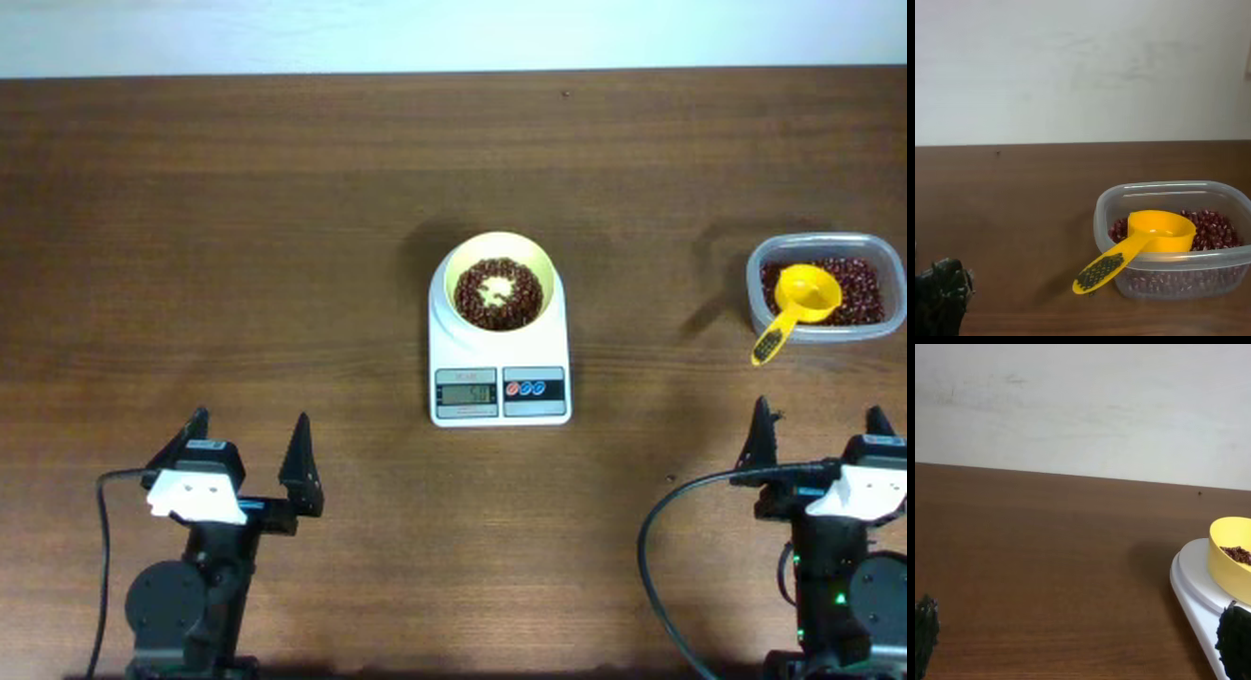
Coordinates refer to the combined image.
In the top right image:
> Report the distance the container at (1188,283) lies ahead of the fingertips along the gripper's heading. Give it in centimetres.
13.7 cm.
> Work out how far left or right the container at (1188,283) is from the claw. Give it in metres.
Right by 0.064 m.
